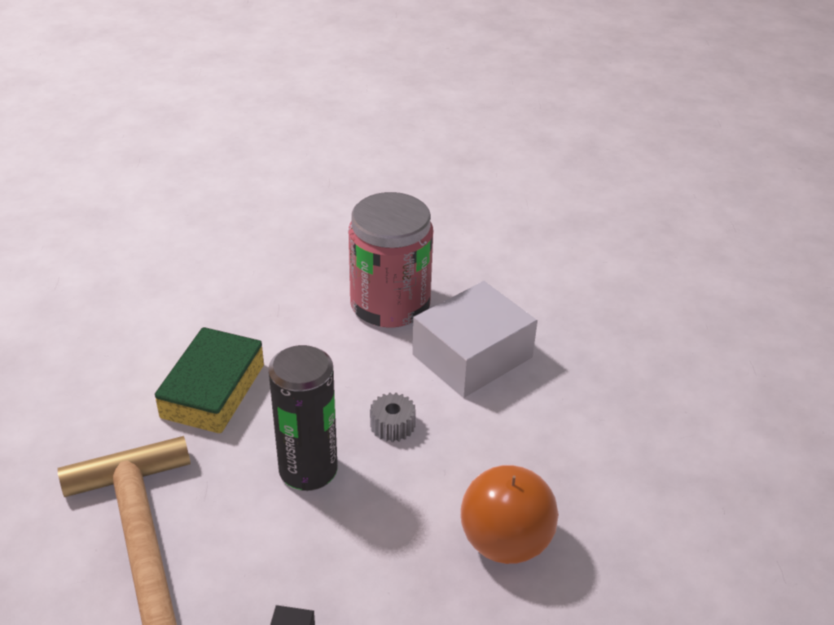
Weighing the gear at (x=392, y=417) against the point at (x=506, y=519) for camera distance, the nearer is the point at (x=506, y=519).
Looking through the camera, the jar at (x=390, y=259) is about 99.1 centimetres away.
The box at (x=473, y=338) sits 97.2 centimetres from the camera.
